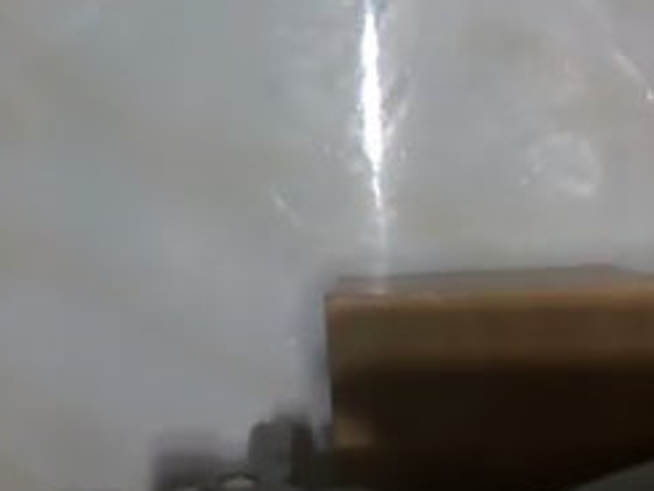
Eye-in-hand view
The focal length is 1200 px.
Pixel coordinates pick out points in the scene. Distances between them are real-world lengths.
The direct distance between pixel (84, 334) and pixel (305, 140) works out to 6.3 centimetres.
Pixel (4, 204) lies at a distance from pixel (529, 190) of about 11.1 centimetres.
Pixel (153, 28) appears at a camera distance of 25.5 centimetres.
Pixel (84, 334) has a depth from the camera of 25.6 centimetres.
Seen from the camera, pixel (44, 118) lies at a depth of 25.6 centimetres.
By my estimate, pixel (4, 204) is 25.7 centimetres from the camera.
